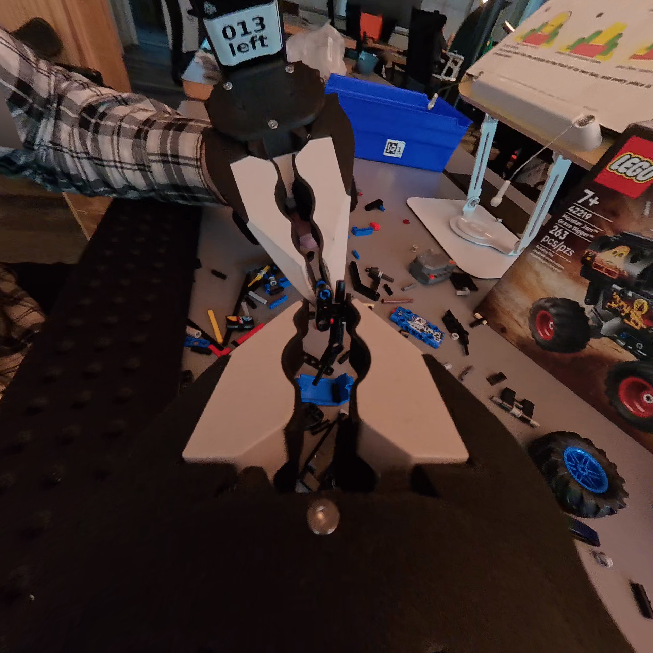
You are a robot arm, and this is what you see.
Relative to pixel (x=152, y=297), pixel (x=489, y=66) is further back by 15.0 cm.
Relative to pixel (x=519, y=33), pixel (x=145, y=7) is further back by 365.1 cm.
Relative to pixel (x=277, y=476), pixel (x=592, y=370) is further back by 7.8 cm.
